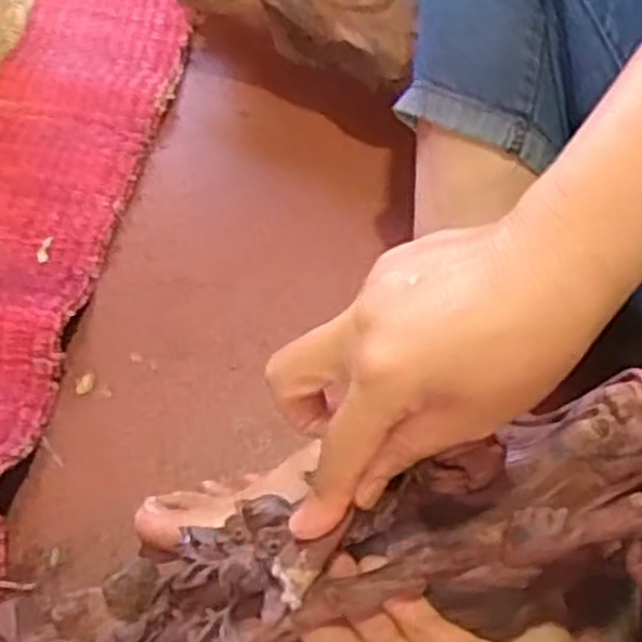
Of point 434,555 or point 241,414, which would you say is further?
point 241,414

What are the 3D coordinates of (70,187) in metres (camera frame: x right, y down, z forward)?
(-0.173, -0.092, 0.599)

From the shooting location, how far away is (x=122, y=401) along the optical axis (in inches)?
20.89

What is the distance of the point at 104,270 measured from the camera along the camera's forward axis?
0.57 m

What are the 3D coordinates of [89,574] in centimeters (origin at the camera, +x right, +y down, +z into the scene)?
(-12.8, 14.0, 47.8)

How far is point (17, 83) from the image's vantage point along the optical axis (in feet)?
2.10

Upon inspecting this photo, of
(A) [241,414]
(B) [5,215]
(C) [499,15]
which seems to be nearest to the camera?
(C) [499,15]

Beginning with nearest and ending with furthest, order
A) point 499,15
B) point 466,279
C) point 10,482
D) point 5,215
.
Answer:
1. point 466,279
2. point 499,15
3. point 10,482
4. point 5,215

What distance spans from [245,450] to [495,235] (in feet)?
0.86

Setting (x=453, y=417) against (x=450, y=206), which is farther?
(x=450, y=206)

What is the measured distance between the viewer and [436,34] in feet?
1.46

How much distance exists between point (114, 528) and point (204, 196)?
9.32 inches

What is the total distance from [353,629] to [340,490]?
61mm

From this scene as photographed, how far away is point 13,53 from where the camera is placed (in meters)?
0.66

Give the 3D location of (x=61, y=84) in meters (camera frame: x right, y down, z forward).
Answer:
(-0.191, -0.174, 0.638)

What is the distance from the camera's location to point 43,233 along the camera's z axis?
1.911 ft

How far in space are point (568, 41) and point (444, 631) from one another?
0.28 metres

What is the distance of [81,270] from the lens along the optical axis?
571 millimetres

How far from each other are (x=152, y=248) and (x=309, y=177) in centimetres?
12.3

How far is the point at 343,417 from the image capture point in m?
0.30

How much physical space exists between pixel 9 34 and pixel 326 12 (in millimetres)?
259

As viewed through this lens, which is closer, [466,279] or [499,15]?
[466,279]

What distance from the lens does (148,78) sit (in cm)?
65.1
